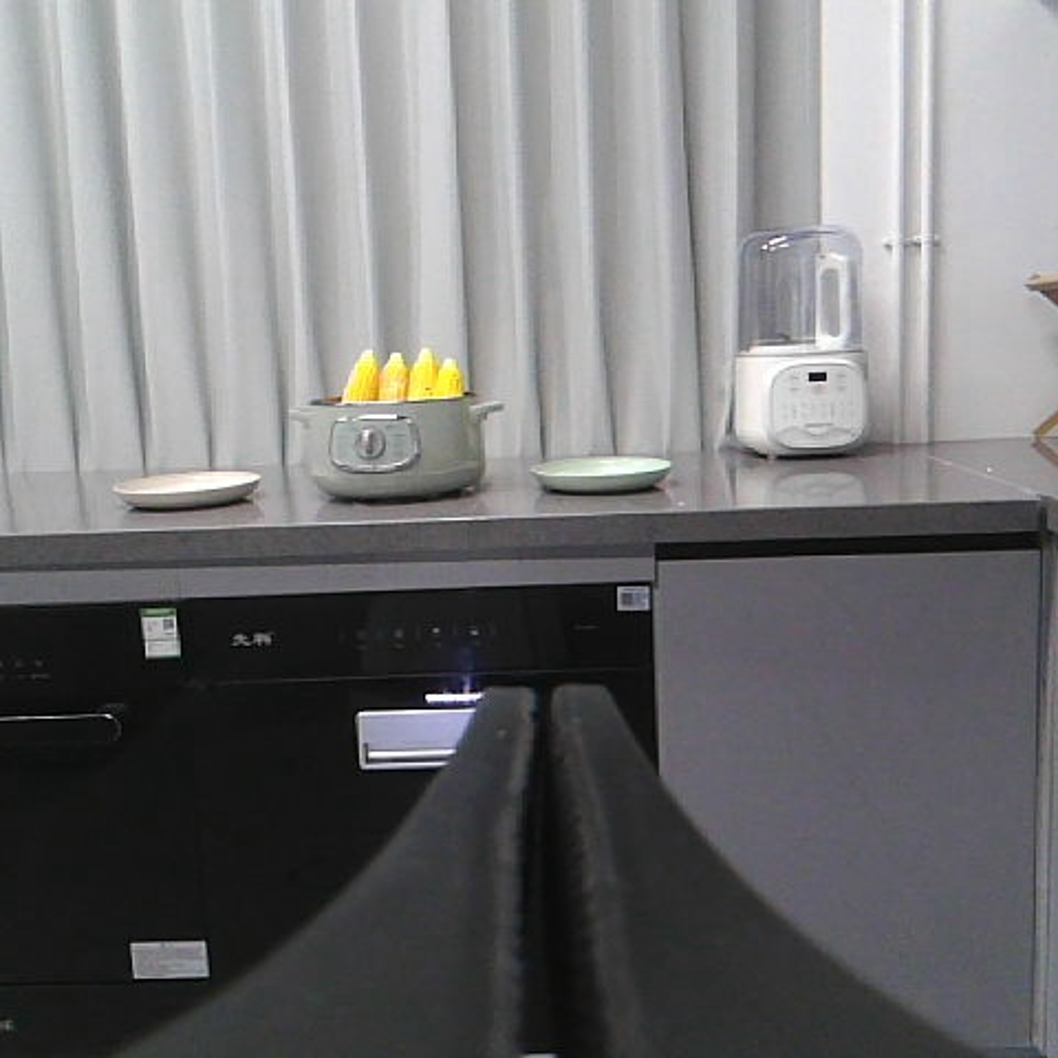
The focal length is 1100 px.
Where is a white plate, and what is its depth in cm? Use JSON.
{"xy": [201, 486], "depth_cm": 160.5}
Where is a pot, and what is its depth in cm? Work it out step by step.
Pixel: (382, 450)
Opposite edges: (306, 450), (482, 445)
Apparent span = √((482 − 306)² + (450 − 445)²) = 176 px
Physical span ≈ 23.6 cm
Depth = focal length × physical span ÷ apparent span = 1100 × 23.6 ÷ 176 = 147.5 cm
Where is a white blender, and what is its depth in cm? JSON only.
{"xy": [799, 369], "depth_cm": 170.5}
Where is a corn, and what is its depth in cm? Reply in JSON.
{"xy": [362, 386], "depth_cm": 157.4}
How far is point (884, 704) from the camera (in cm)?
135.6
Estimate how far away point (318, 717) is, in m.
1.38
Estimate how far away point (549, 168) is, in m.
1.89
